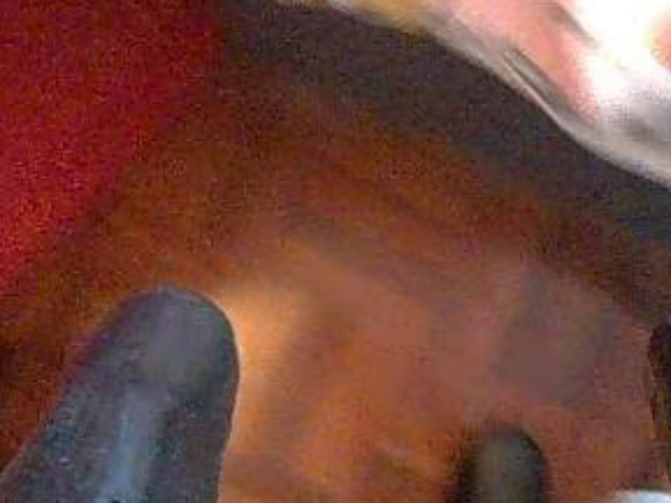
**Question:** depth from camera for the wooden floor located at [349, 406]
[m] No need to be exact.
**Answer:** 0.66m.

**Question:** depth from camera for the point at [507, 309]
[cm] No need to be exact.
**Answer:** 67cm.

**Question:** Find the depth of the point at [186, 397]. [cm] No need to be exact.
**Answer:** 8cm.

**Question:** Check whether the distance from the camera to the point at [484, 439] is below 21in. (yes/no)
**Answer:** No.

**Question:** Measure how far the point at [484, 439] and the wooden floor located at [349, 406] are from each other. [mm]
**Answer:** 98mm.

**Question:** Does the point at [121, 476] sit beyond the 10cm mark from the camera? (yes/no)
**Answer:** No.

